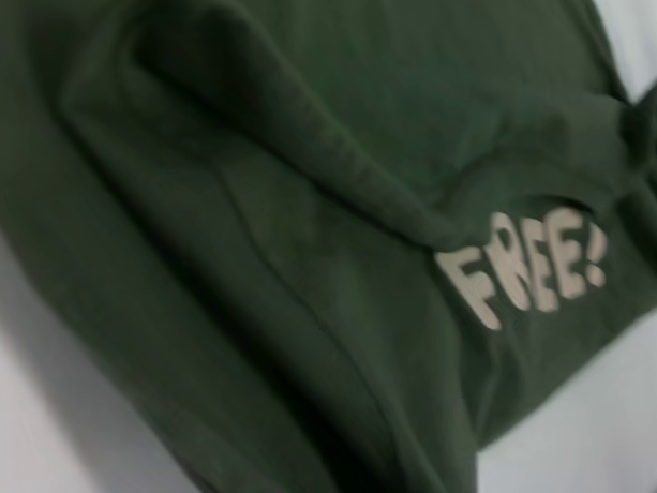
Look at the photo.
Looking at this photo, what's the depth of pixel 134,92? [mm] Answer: 213
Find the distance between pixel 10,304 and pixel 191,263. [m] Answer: 0.055
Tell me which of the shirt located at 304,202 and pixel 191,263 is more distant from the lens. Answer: shirt located at 304,202
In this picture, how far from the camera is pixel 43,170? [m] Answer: 0.190
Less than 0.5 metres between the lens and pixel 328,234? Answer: yes
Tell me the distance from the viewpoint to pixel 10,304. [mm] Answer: 180
